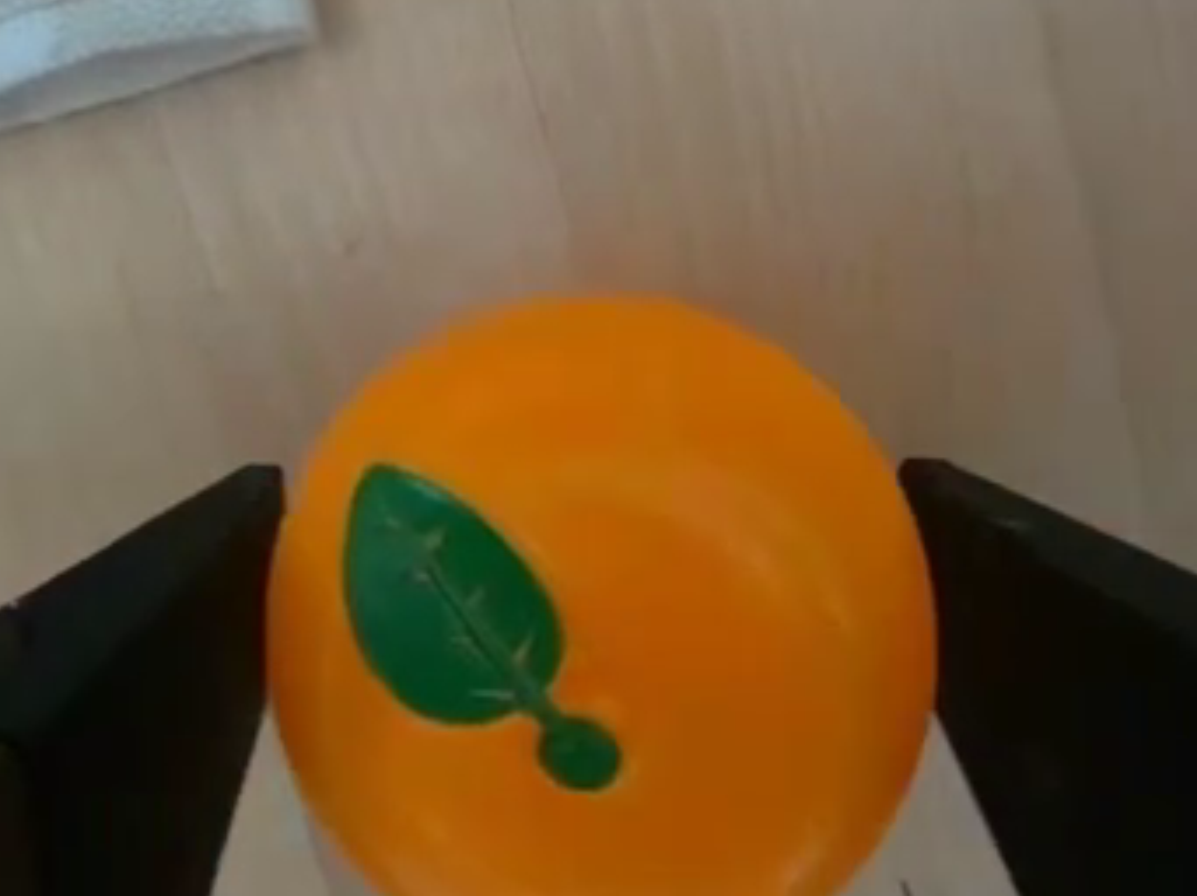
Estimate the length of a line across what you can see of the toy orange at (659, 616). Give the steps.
Real size: about 4.6 cm
Edges: (271, 616), (929, 616)
Size in pixels = 929 - 271 = 658 px
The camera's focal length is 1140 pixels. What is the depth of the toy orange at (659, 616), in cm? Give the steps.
Depth = focal length * real size / size in pixels = 1140 * 4.6 / 658 = 8.0 cm
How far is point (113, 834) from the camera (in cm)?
6.8
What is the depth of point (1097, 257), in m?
0.101
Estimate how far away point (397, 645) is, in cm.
7.7
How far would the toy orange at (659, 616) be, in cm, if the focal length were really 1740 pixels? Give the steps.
Depth = focal length * real size / size in pixels = 1740 * 4.6 / 658 = 12.2 cm
